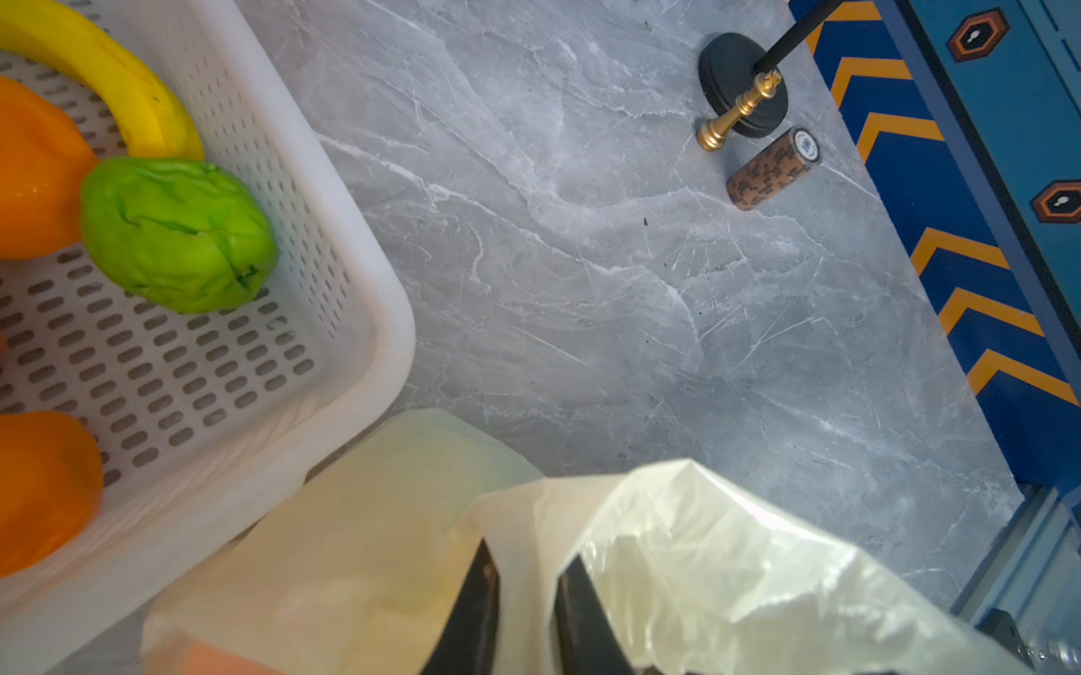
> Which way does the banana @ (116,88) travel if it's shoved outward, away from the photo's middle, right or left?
left
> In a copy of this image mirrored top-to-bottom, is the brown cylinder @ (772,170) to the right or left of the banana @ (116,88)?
right
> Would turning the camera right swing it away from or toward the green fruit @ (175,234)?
away from
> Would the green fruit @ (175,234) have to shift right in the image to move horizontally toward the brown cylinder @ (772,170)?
yes
